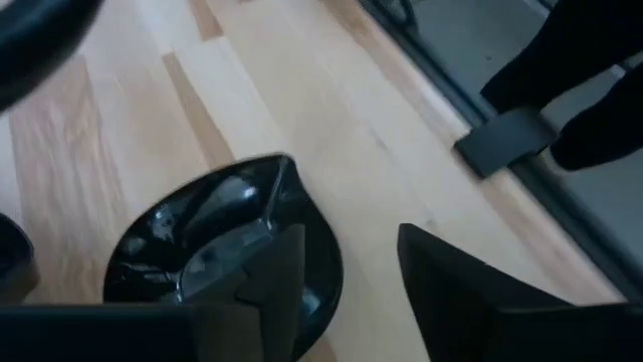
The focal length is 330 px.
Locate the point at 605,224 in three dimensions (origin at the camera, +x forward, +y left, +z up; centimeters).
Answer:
(16.4, -14.4, -2.1)

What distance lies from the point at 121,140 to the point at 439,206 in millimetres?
175

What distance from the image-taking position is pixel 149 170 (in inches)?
6.71

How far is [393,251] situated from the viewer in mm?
155

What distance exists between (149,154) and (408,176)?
14.0cm

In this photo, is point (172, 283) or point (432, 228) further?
point (432, 228)

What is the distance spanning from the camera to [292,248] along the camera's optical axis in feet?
0.278

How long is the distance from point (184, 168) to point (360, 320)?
116mm

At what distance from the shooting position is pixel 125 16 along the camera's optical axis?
22.3cm

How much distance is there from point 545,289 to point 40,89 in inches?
11.60

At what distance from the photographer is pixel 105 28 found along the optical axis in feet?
0.713

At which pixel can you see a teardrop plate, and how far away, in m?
(216, 246), 0.142 m

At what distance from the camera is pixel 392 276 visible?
0.493ft

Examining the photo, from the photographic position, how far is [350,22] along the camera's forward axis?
0.227m

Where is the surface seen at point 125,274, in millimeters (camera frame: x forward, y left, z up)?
(126, 77, -35)

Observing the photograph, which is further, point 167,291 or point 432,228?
point 432,228

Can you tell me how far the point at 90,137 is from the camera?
0.586 ft

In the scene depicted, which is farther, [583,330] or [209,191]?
[209,191]
